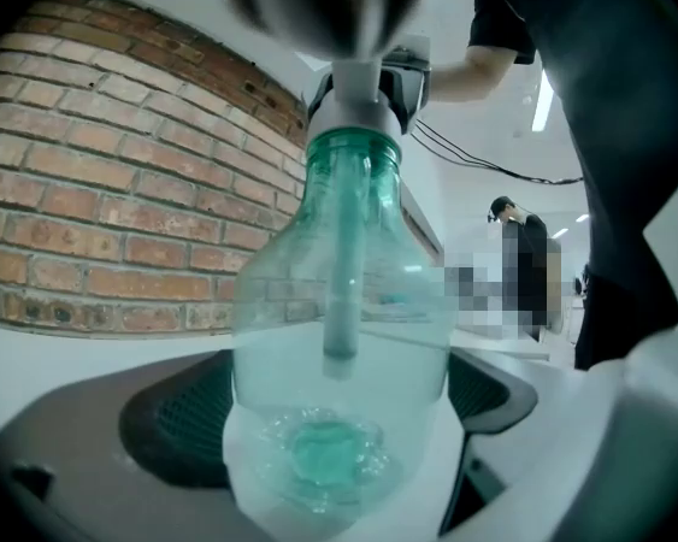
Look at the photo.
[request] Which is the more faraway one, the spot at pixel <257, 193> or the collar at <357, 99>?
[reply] The spot at pixel <257, 193>
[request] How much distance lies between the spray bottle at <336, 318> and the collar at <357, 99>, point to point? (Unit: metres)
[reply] Approx. 0.13 m
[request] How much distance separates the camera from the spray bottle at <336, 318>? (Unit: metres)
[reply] Approx. 0.07 m
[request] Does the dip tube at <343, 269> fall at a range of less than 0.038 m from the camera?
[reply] No
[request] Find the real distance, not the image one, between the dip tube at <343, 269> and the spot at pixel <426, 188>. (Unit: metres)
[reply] Approx. 1.71 m
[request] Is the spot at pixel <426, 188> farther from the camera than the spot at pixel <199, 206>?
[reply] Yes
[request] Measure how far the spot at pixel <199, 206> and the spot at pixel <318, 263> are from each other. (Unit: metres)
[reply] Approx. 0.37 m
